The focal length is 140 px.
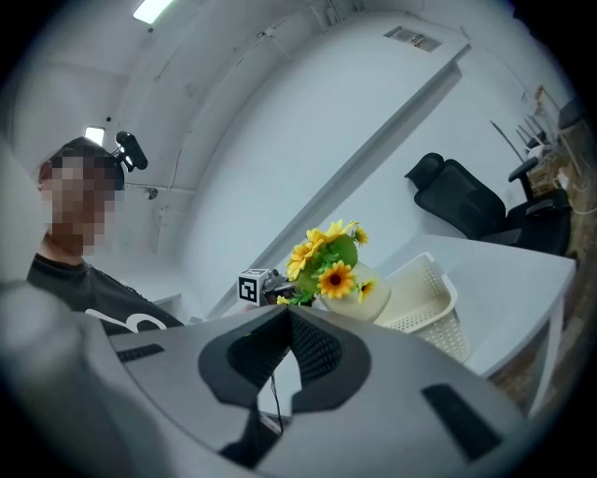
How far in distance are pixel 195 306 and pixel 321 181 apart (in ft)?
9.329

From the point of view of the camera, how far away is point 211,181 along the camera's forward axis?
1.670 metres

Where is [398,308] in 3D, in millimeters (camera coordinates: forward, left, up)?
(345, -319, -215)

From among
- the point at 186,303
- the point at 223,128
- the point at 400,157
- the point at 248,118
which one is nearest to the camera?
the point at 400,157

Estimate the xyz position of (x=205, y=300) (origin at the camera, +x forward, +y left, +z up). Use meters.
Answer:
(2.014, 1.458, -1.034)

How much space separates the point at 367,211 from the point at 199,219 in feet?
7.080

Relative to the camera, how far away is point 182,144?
48.31 inches

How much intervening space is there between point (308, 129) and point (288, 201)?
0.638 m

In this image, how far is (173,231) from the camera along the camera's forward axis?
2.129m

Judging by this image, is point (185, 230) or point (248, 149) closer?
point (248, 149)

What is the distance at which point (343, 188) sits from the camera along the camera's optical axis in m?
1.054

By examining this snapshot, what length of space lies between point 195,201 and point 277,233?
64.22 inches

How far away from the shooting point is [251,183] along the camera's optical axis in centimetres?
133.1

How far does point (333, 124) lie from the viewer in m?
0.903

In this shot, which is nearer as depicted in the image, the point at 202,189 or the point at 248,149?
the point at 248,149

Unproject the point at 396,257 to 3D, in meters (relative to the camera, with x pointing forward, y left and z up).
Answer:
(0.897, -0.756, -0.142)

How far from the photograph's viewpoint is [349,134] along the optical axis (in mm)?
858

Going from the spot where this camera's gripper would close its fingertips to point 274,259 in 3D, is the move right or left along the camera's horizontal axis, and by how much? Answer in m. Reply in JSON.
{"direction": "left", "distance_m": 0.189}

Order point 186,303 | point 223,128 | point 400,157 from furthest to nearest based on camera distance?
point 186,303
point 223,128
point 400,157

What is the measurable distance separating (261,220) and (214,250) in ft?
3.052

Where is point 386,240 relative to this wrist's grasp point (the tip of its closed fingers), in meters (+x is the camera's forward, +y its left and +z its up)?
(0.831, -0.696, 0.034)

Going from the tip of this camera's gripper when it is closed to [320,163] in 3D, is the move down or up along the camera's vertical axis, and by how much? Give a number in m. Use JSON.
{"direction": "up", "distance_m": 0.613}

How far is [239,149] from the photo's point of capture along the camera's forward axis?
139.0 cm

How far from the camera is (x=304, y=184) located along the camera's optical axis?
3.500 feet

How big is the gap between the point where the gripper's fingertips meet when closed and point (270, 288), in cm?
20.8

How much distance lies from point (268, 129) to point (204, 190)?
4.028 ft

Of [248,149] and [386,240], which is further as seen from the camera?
[248,149]
